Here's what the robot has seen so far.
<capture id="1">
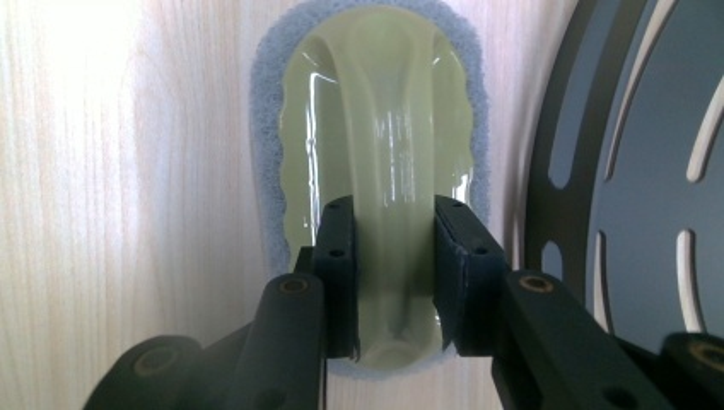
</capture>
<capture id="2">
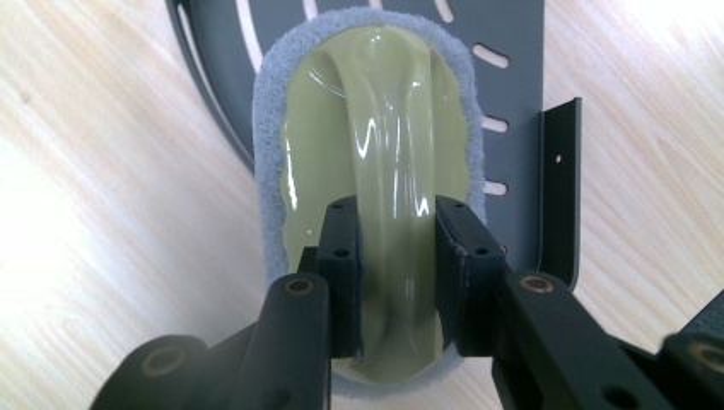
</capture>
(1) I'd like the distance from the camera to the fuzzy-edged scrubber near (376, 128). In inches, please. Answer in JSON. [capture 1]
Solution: {"estimate_in": 3.4}
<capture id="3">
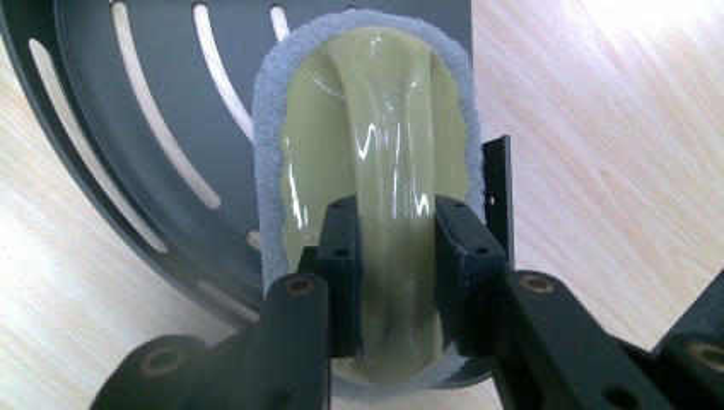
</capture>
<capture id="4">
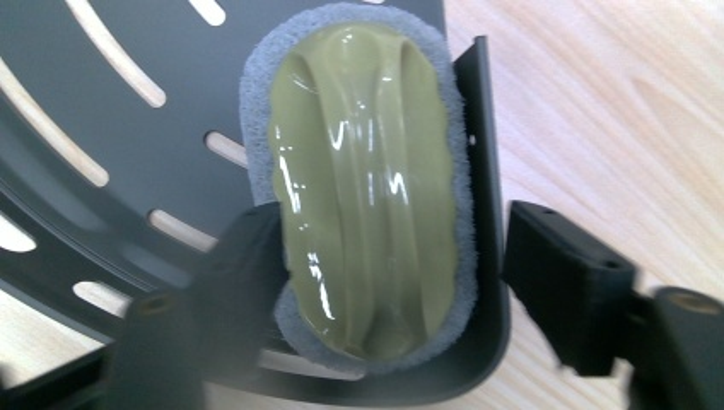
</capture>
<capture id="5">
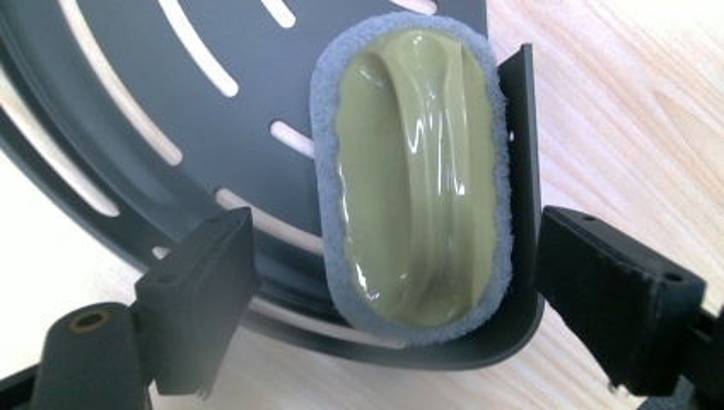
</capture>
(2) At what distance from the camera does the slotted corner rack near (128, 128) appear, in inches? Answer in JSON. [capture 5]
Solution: {"estimate_in": 6.6}
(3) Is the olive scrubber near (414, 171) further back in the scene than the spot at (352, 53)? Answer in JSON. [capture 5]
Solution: {"estimate": false}
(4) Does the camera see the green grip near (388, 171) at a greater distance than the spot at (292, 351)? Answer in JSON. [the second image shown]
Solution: {"estimate": true}
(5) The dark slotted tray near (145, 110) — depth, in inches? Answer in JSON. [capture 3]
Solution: {"estimate_in": 7.6}
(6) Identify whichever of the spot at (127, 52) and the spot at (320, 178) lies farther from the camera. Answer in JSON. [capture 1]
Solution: {"estimate": "spot at (127, 52)"}
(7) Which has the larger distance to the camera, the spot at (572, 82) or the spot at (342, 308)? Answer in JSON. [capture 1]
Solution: {"estimate": "spot at (572, 82)"}
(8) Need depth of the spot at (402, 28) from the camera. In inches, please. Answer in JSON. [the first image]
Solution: {"estimate_in": 3.5}
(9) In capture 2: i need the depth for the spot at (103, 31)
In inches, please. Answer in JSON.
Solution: {"estimate_in": 8.7}
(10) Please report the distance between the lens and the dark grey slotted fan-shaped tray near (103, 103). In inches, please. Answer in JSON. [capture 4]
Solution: {"estimate_in": 5.8}
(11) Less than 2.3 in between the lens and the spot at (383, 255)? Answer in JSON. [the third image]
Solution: {"estimate": false}
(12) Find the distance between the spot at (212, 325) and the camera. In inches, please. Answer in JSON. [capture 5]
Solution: {"estimate_in": 2.9}
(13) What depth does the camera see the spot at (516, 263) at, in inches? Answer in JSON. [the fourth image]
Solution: {"estimate_in": 3.6}
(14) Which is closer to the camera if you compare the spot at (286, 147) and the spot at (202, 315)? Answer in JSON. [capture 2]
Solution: {"estimate": "spot at (286, 147)"}
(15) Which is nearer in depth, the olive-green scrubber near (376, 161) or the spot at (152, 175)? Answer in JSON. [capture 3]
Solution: {"estimate": "olive-green scrubber near (376, 161)"}
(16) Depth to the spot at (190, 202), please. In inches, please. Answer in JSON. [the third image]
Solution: {"estimate_in": 7.8}
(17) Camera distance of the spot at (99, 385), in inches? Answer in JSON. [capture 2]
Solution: {"estimate_in": 9.0}
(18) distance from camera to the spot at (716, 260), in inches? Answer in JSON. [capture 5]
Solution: {"estimate_in": 7.5}
